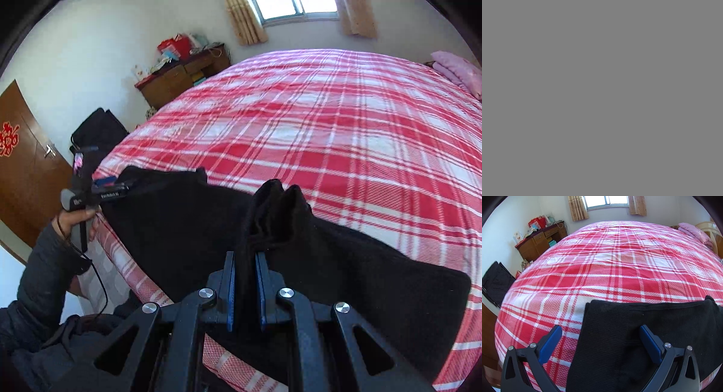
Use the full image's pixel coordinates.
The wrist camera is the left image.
Q: quick q: the point at (193, 346) under 0.8 in from the cam? Write 1 for yes and 0 for no.
A: 0
Q: What distance is the pants at (180, 229) from the camera at? Give it in inches. Leave out the unit.
A: 9.3
Q: Determine whether the point at (261, 294) is positioned farther from the camera than the bed at (347, 126). Write 1 for yes and 0 for no.
A: 0
Q: Tell me if the point at (167, 96) is beyond 100 in from the camera. Write 1 for yes and 0 for no.
A: 0
Q: Looking at this photo, is the point at (308, 98) farther from the camera than the point at (296, 212)? Write 1 for yes and 0 for no.
A: 1
Q: Which has the larger depth value, the point at (193, 208) or the point at (320, 109)?
A: point at (320, 109)
Q: Find the distance between the pants at (180, 229) and the bed at (347, 126). Give it in inches. Leave out the unit.
A: 12.2
